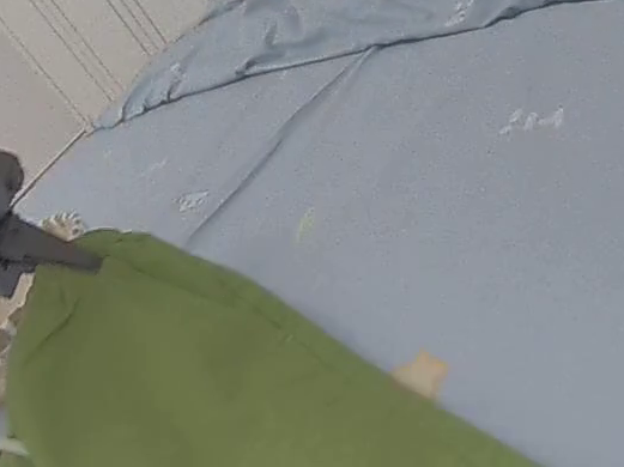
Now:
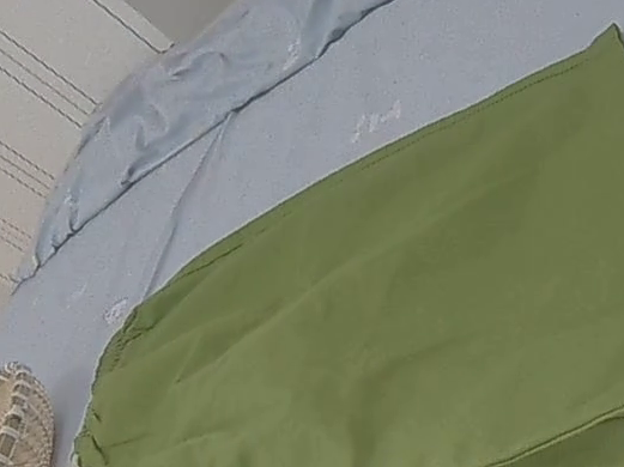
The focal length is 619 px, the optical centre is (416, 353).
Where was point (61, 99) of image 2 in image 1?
out of view
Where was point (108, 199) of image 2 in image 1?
[216, 82]
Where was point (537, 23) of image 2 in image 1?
out of view
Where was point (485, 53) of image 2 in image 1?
out of view
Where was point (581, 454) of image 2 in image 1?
out of view
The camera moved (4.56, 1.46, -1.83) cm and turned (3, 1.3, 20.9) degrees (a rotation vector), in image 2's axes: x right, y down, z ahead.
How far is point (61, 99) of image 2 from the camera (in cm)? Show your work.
Same point in image 1: out of view, so can't triangulate
Estimated depth ≈ 144.7 cm
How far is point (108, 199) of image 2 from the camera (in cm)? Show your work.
Same point in image 1: (216, 82)
Lens distortion: too large to triangulate
Estimated depth ≈ 96.0 cm
